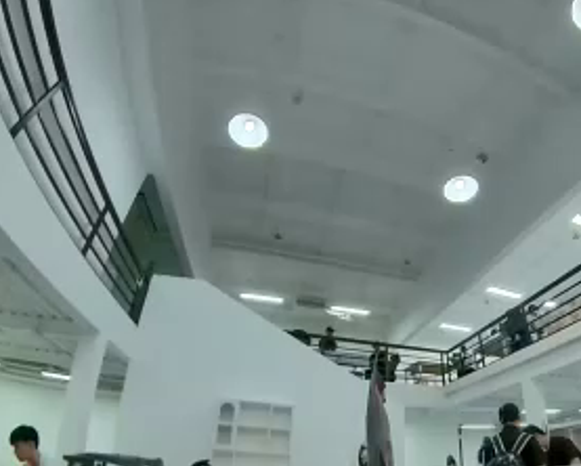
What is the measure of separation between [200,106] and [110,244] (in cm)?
279.8

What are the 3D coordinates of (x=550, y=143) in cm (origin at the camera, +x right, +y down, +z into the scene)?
(449.6, -200.0, 474.6)

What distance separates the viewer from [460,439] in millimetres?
5982

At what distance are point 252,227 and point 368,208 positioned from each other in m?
2.888

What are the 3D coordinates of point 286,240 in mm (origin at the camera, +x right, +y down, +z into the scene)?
(-111, 186, 8514)

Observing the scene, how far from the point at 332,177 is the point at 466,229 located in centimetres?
353.9

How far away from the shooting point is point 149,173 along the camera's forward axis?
5.645 meters

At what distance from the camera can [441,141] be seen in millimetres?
5670

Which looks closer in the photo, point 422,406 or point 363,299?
point 422,406

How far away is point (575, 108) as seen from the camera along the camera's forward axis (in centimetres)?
420.3

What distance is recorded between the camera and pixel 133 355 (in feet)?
15.075

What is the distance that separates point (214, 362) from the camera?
4.592 metres

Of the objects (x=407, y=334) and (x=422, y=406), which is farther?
(x=407, y=334)

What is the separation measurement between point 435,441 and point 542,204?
6.091 metres

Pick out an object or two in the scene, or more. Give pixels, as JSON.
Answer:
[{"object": "tea bag", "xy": [376, 429]}]

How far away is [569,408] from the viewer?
4960 mm

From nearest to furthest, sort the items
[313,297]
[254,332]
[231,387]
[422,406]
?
[231,387], [254,332], [422,406], [313,297]

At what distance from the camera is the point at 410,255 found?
26.810 ft
